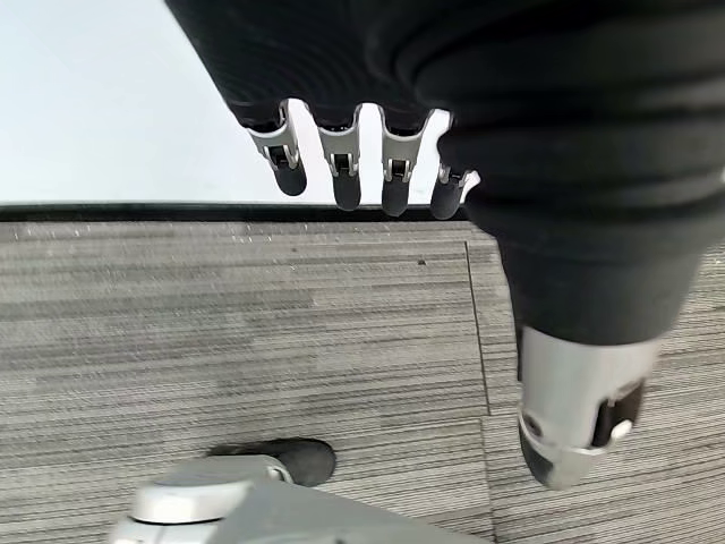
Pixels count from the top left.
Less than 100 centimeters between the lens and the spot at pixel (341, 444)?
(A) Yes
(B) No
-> A
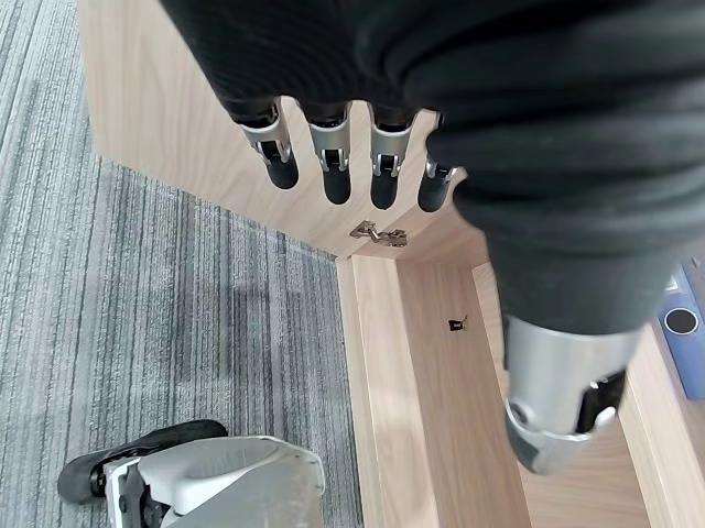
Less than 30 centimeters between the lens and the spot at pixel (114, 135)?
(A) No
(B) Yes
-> A
